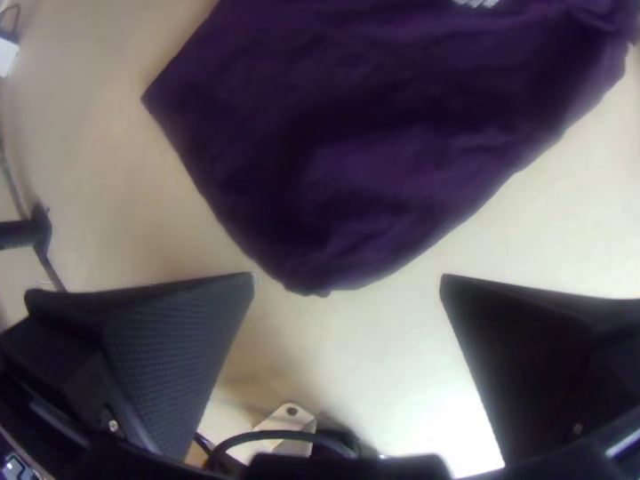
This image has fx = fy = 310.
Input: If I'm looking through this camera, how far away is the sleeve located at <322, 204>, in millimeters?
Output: approximately 163 millimeters
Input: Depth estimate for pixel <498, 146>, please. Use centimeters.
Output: approximately 14.1 centimeters
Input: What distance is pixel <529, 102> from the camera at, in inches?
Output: approximately 5.8 inches
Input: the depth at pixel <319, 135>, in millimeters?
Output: approximately 167 millimeters
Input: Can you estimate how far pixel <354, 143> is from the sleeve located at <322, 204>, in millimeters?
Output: approximately 37 millimeters
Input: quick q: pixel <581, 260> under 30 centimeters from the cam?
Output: yep
